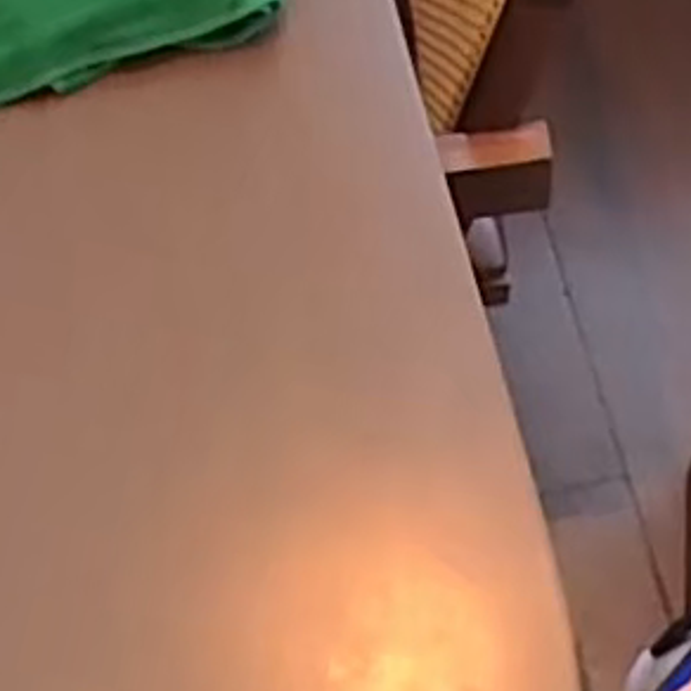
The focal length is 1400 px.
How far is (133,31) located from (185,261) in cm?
12.1

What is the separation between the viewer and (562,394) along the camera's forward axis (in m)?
1.443

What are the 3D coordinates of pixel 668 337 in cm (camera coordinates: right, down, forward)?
(34.0, -0.8, 145.4)

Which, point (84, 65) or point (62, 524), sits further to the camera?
point (84, 65)

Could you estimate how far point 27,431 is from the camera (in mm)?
638

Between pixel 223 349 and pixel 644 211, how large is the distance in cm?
92.6

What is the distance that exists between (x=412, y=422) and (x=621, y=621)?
2.634ft

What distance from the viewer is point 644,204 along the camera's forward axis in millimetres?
1480

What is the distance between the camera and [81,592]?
624mm

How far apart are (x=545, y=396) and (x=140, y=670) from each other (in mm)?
880

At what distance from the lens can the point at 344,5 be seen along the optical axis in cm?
70.1

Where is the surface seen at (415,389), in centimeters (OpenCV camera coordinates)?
(3.1, 1.9, 62.7)

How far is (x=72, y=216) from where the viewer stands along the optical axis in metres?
0.671

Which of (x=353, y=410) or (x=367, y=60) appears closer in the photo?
(x=353, y=410)

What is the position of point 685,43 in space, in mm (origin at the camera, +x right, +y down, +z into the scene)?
(385, -342, 1543)

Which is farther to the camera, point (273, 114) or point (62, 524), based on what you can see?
point (273, 114)

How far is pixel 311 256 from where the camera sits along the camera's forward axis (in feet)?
2.170

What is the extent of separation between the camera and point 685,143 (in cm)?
150.3

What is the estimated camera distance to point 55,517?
24.84 inches

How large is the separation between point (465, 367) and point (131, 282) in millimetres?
160

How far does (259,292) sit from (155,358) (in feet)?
0.184
